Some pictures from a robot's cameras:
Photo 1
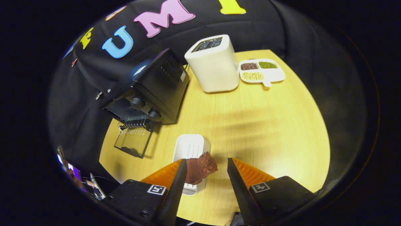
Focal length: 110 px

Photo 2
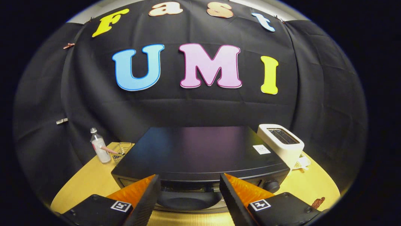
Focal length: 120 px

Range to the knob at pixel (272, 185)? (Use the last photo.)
Roughly 6 inches.

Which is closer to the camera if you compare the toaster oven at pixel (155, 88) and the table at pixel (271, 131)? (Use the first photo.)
The table, I think.

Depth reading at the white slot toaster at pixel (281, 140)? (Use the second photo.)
The camera is 13 inches from the white slot toaster at pixel (281, 140).

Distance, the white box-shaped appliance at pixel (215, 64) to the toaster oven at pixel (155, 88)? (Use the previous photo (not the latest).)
Estimated: 7 inches.

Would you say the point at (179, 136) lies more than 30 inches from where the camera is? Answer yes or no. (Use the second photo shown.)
No.

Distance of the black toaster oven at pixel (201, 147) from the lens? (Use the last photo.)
It's 9 inches away.

